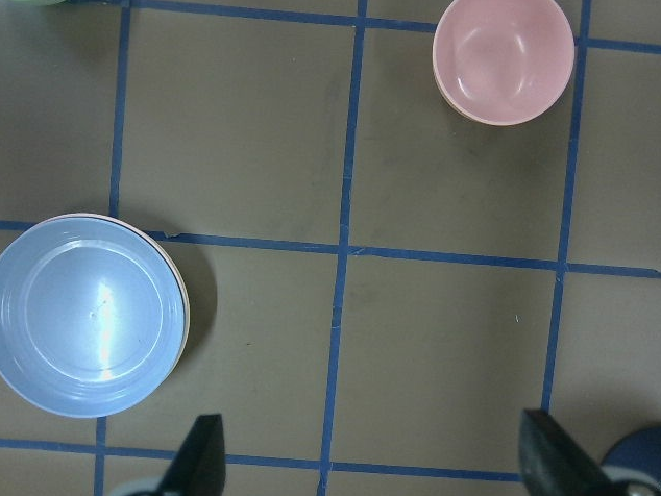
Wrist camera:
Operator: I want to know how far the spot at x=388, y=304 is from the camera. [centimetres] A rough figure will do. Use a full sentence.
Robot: Along the camera's viewing axis, the spot at x=388, y=304 is 53 cm out.
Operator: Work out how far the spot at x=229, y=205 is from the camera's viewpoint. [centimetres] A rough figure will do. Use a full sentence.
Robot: Measured from the camera, the spot at x=229, y=205 is 52 cm away.
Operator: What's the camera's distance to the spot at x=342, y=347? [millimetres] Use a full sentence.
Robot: Seen from the camera, the spot at x=342, y=347 lies at a depth of 528 mm.
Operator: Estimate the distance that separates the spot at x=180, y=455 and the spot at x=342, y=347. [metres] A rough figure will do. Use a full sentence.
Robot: The segment joining the spot at x=180, y=455 and the spot at x=342, y=347 has a length of 0.41 m.
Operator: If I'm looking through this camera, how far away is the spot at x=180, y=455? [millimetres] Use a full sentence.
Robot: Relative to the camera, the spot at x=180, y=455 sits at a depth of 121 mm.
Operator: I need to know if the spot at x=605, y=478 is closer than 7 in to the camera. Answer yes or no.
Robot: yes
